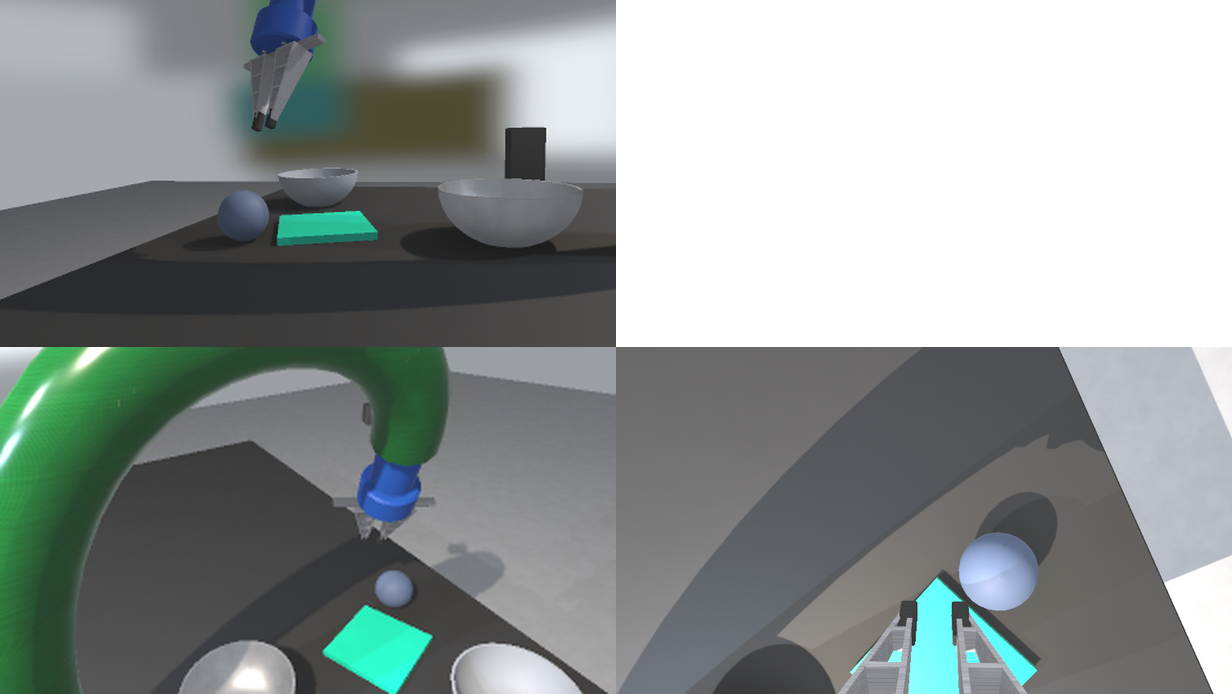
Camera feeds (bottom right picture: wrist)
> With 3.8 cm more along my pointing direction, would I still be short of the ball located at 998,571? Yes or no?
yes
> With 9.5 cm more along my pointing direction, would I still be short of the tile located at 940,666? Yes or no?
no
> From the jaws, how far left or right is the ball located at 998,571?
1.6 in to the right
